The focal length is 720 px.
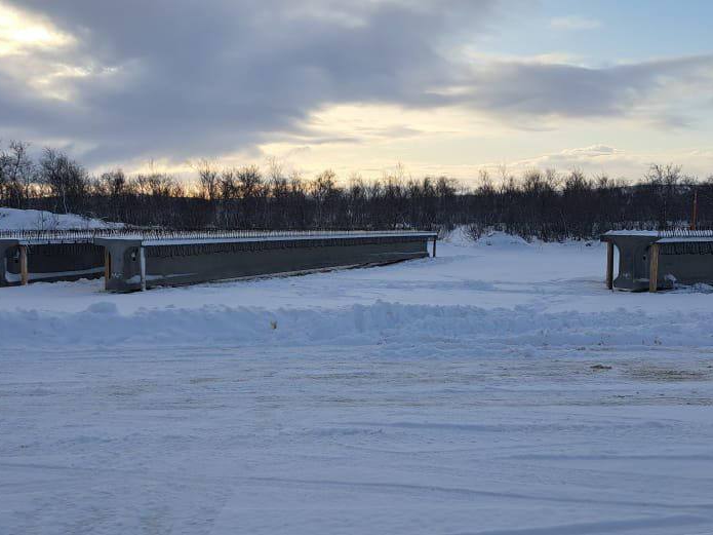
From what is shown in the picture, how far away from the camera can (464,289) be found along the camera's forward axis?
68.8ft

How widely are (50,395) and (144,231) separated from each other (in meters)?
18.9

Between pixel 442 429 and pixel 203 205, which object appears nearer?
pixel 442 429

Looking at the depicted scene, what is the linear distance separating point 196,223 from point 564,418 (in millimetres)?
54340

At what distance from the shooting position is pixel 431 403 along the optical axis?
786cm

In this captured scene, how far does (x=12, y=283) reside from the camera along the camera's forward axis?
23292 millimetres

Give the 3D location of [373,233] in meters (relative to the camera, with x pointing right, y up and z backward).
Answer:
(0.81, 1.63, -34.77)

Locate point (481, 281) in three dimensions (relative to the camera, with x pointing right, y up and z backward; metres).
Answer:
(3.93, -0.45, -23.13)

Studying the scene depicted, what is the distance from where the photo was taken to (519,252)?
4384 centimetres

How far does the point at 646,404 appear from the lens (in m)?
7.85

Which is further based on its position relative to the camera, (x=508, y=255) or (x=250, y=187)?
(x=250, y=187)

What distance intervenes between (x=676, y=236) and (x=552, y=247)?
26289 mm

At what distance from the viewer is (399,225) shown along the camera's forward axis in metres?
72.3

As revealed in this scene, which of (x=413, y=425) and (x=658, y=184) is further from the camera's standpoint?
(x=658, y=184)

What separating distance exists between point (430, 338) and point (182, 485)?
7235mm

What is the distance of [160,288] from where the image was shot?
20.9 m

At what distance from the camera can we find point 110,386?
8.52 metres

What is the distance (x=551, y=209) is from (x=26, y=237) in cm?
5078

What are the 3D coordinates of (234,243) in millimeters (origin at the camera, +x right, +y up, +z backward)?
(-4177, 806, -24394)

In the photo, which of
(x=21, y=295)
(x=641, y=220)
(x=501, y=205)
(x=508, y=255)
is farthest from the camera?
(x=501, y=205)

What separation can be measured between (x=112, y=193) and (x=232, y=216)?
555 inches

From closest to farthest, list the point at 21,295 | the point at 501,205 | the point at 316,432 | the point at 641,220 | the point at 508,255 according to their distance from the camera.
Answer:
the point at 316,432, the point at 21,295, the point at 508,255, the point at 641,220, the point at 501,205

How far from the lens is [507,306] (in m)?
15.8
